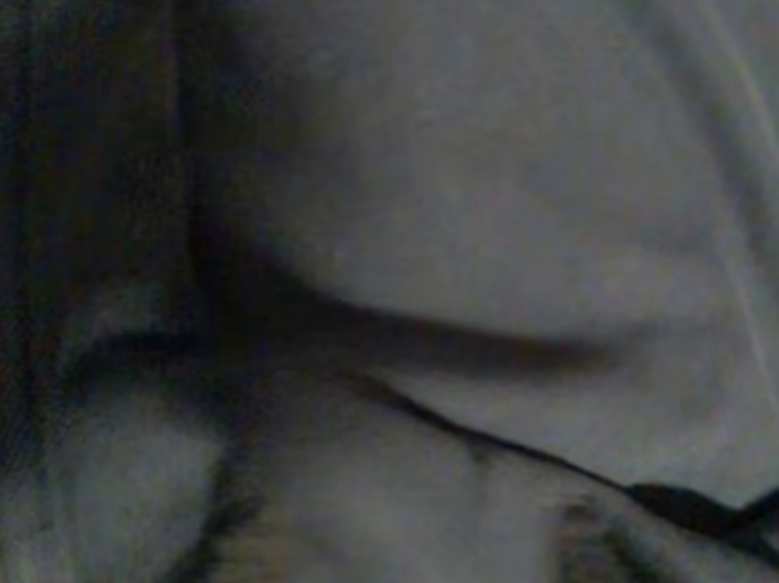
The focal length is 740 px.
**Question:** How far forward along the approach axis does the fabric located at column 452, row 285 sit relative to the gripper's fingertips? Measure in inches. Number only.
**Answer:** 3.3

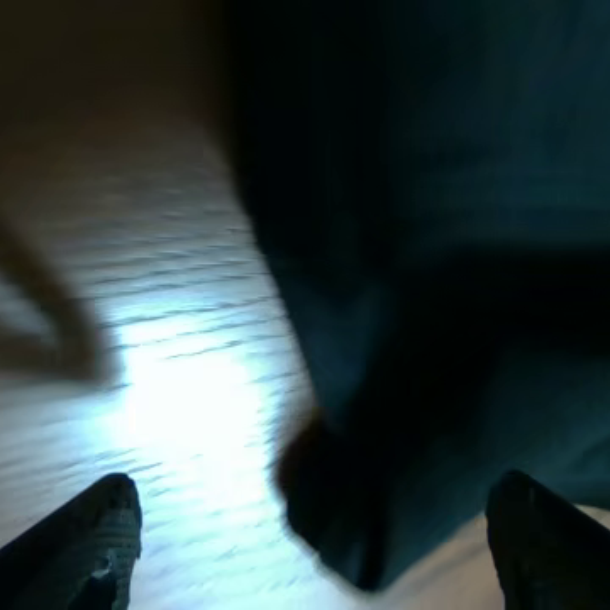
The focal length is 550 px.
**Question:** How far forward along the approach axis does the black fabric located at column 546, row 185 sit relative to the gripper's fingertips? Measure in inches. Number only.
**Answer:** 1.9

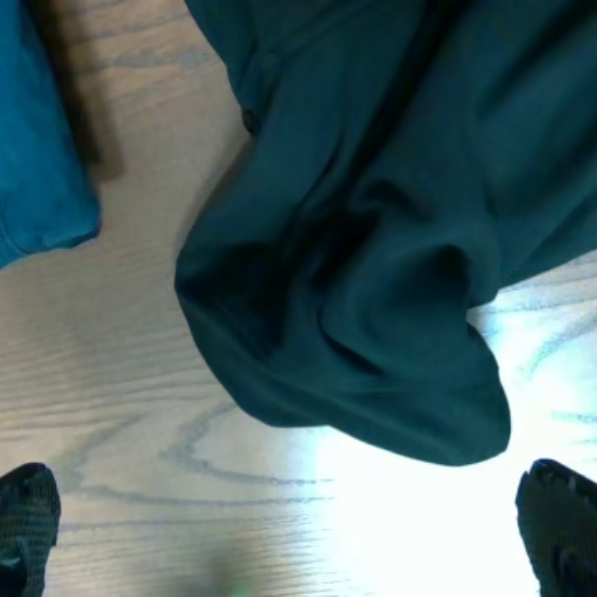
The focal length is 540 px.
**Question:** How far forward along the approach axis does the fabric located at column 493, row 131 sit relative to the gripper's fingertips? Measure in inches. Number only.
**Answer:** 7.1

